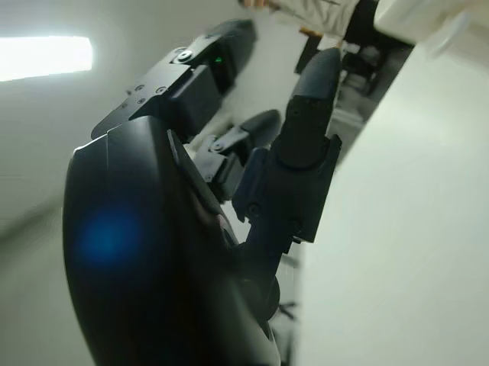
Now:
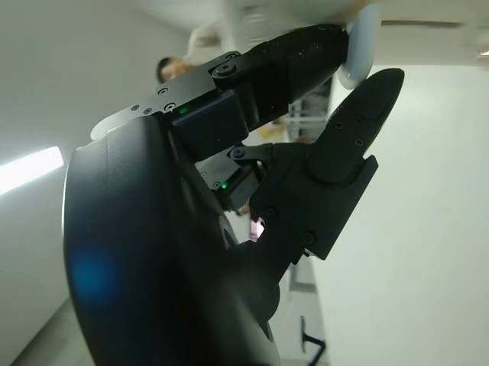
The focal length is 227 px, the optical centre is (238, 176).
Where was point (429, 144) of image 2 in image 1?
[477, 140]
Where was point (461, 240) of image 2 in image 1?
[470, 209]
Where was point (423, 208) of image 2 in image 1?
[449, 187]
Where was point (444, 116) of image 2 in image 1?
out of view
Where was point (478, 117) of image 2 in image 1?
out of view
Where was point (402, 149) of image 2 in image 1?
[451, 142]
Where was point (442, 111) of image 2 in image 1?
out of view
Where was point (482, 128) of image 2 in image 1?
out of view
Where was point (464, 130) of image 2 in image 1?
out of view
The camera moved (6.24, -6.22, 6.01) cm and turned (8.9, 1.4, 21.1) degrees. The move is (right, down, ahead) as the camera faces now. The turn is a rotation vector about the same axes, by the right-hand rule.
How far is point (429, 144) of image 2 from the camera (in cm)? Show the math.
Same point in image 1: (477, 140)
Lens distortion: too large to triangulate
Depth by eye ~ 19.0 cm
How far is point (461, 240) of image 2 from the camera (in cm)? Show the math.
Same point in image 1: (470, 209)
Lens distortion: too large to triangulate
Depth by eye ~ 15.7 cm
